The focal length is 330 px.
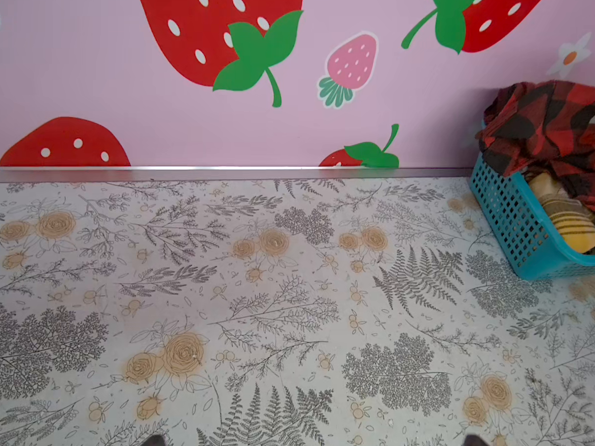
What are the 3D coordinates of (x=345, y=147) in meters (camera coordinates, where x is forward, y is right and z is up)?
(0.536, 0.078, 0.109)

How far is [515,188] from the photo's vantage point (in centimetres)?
44.7

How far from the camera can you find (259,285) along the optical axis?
403 millimetres

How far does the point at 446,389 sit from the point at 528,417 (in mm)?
102

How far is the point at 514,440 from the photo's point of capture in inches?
13.04

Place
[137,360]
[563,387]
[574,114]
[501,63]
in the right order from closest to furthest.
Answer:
[137,360] → [563,387] → [574,114] → [501,63]

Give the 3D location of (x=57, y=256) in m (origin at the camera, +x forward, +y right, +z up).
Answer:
(0.392, -0.271, -0.037)

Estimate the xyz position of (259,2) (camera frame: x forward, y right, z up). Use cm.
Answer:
(38.3, -3.9, 21.6)

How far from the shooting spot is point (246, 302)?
388 millimetres

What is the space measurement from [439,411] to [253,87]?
0.427 m

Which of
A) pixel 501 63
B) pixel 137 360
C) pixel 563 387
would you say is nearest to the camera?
pixel 137 360

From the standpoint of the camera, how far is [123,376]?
0.324 m

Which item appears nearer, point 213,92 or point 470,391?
point 470,391

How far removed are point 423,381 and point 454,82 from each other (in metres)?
0.391

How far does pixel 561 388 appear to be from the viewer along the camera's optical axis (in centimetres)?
37.5

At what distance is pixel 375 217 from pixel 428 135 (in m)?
0.167

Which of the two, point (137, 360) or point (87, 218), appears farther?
point (87, 218)

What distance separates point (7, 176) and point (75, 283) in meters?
0.183

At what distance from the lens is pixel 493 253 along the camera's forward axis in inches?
19.28

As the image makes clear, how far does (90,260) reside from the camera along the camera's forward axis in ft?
1.293

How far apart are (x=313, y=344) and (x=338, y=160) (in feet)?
0.964

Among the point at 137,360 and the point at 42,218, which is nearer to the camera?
the point at 137,360

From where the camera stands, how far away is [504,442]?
32.9 centimetres
